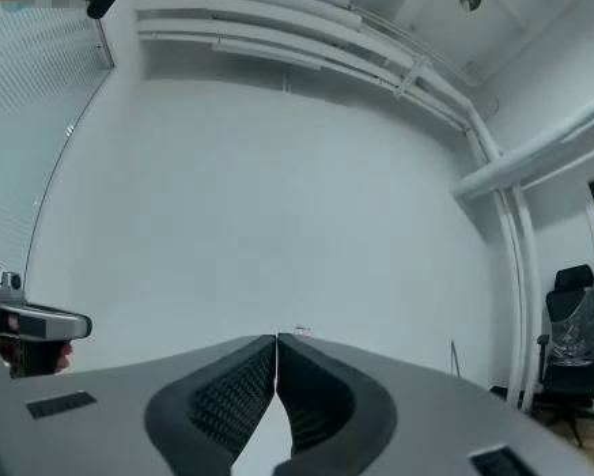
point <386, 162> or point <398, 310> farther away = point <386, 162>
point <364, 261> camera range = 1.196 m
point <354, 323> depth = 1.078 m
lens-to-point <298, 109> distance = 1.371 m
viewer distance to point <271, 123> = 1.261 m
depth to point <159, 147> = 0.986 m
